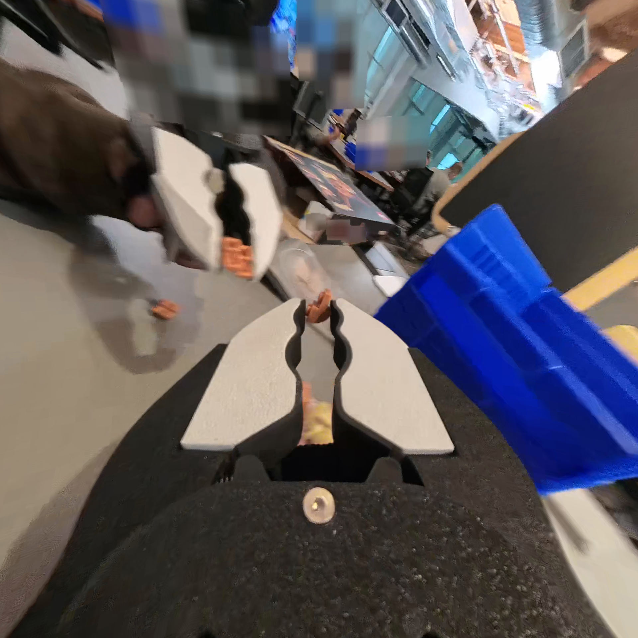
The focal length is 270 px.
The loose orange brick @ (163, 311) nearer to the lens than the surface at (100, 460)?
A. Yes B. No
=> B. No
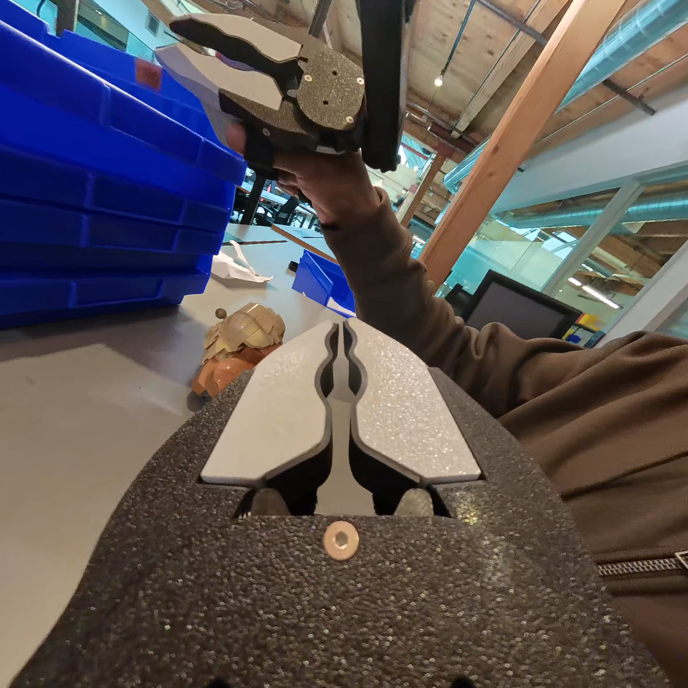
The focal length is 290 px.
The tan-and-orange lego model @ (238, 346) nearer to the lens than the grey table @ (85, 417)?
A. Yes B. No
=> B. No
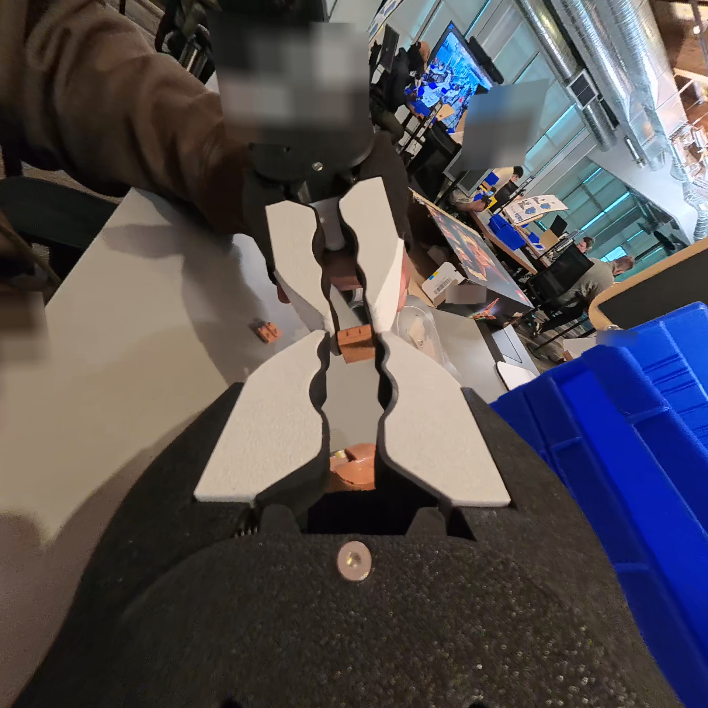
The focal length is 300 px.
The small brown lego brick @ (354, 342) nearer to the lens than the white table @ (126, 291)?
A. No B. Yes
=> B. Yes
